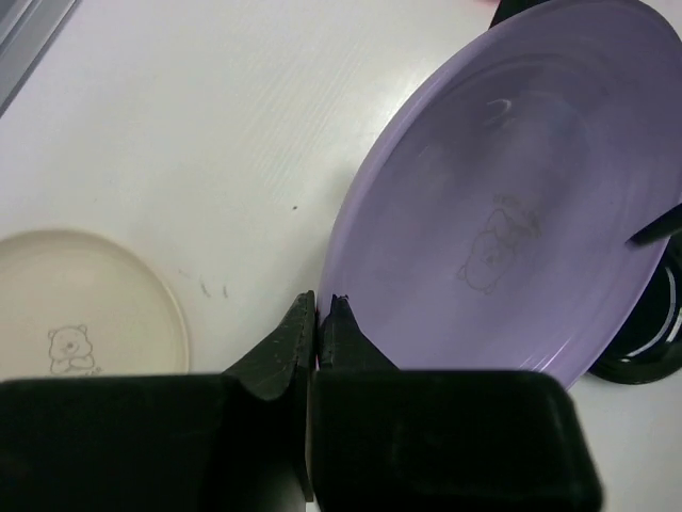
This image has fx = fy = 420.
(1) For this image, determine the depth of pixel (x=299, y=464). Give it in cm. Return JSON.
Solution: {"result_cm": 8.0}
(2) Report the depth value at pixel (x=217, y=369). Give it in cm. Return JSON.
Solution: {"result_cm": 34.0}
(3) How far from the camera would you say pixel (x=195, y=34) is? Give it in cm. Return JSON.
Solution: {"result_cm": 35.4}
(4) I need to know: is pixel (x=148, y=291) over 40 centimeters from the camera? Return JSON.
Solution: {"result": false}
